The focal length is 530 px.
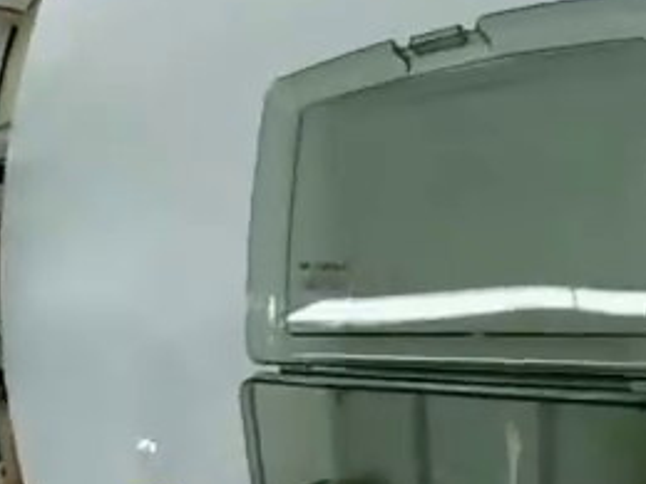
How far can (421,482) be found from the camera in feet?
0.638

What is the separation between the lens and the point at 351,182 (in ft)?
0.647

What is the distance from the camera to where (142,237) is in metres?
0.349

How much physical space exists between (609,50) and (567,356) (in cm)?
9.6

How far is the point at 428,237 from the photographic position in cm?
17.3

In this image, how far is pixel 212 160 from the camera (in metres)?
0.299

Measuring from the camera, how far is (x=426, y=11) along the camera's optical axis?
0.702 feet

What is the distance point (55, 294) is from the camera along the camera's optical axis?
473 mm

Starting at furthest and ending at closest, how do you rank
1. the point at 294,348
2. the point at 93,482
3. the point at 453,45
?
the point at 93,482
the point at 294,348
the point at 453,45

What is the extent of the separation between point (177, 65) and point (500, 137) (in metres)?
0.258

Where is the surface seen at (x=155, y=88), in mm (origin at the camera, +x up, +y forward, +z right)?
(113, 360, -127)

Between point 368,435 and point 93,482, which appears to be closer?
point 368,435

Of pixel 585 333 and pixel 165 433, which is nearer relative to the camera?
pixel 585 333

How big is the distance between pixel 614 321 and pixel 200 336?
9.08 inches

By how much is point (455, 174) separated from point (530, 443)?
0.098 m

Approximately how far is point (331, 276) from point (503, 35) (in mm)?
104

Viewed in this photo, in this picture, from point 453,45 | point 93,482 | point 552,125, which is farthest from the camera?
point 93,482

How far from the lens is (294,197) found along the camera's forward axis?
215 mm

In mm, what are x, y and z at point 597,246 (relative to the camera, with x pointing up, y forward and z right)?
(0, 135, 77)

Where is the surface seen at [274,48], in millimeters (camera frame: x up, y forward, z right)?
(105, 275, -32)

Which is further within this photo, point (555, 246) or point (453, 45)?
point (453, 45)

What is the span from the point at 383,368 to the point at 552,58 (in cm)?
11.5

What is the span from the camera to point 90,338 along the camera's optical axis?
1.341 feet
